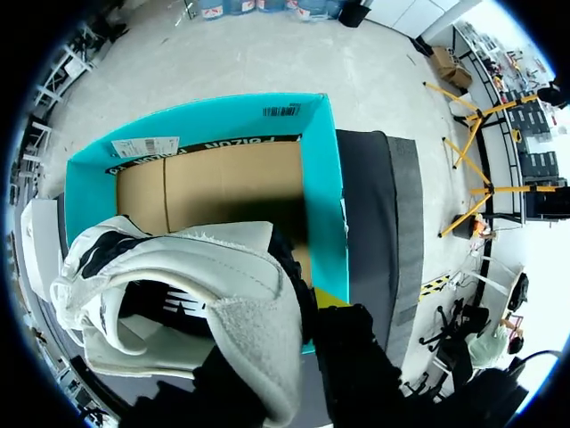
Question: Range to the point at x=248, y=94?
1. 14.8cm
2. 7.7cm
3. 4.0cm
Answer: 1.

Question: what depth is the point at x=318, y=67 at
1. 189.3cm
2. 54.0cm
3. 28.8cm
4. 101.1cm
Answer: 4.

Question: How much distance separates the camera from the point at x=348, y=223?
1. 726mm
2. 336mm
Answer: 2.

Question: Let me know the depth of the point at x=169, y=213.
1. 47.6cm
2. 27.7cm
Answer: 2.

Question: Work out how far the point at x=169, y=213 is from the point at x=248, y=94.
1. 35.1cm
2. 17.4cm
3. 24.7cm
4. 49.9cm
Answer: 3.

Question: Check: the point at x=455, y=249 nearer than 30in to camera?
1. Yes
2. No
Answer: 2.

